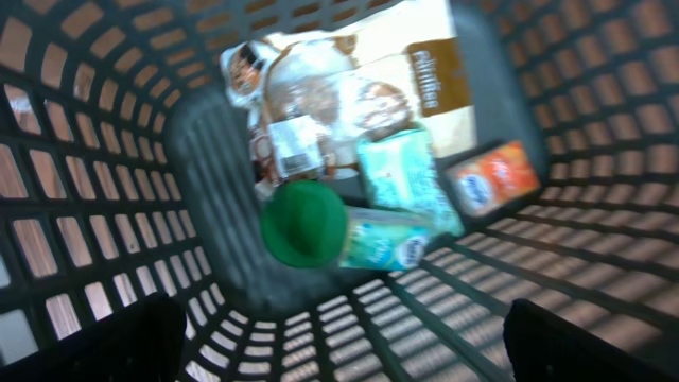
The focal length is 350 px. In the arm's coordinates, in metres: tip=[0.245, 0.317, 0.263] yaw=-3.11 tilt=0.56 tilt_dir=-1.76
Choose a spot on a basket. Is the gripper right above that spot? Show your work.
Basket: pixel (131, 207)
Going straight down, the gripper lands at: (310, 256)
Error right in the image ≈ -0.121 m
Error up in the image ≈ 0.034 m
Image right, in the arm's axes = (cos(yaw), sin(yaw)) = (cos(-3.11), sin(-3.11)) = (-1.000, -0.032)
Image up, in the arm's axes = (-sin(yaw), cos(yaw)) = (0.032, -1.000)
Move = error right × image right + error up × image up = -0.121 × (-1.000, -0.032) + 0.034 × (0.032, -1.000) = (0.122, -0.030) m
Goal = tip + move = (0.245, 0.317) + (0.122, -0.030) = (0.367, 0.287) m
Distance to move = √(0.122² + (-0.030)²) = 0.126 m
Lined up (within 0.02 m)? 0.126 ≥ 0.02, so no
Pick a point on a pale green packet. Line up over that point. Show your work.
Pale green packet: pixel (397, 159)
Going straight down, the gripper lands at: (310, 256)
Error right in the image ≈ 0.083 m
Error up in the image ≈ 0.083 m
Image right, in the arm's axes = (cos(yaw), sin(yaw)) = (cos(-3.11), sin(-3.11)) = (-1.000, -0.032)
Image up, in the arm's axes = (-sin(yaw), cos(yaw)) = (0.032, -1.000)
Move = error right × image right + error up × image up = 0.083 × (-1.000, -0.032) + 0.083 × (0.032, -1.000) = (-0.080, -0.086) m
Goal = tip + move = (0.245, 0.317) + (-0.080, -0.086) = (0.165, 0.231) m
Distance to move = √((-0.080)² + (-0.086)²) = 0.117 m
Lined up to begin with (within 0.02 m)? 0.117 ≥ 0.02, so no
